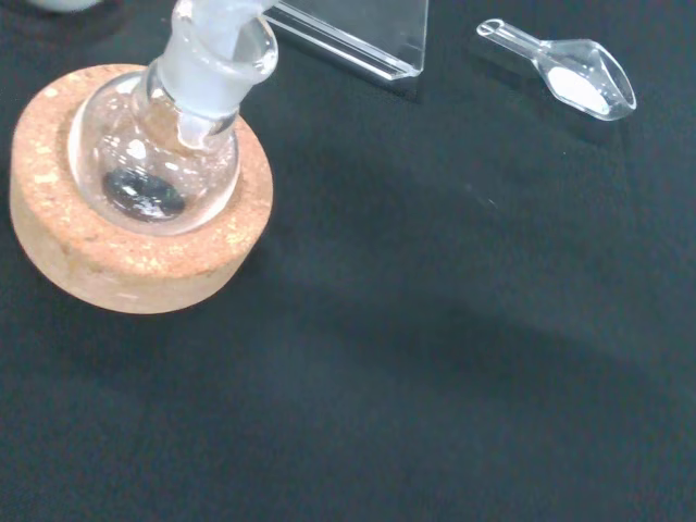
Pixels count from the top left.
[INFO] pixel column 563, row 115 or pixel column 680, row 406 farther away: pixel column 563, row 115
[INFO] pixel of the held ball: can't see any held ball
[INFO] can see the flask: yes
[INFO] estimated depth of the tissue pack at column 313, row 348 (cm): no tissue pack in this image
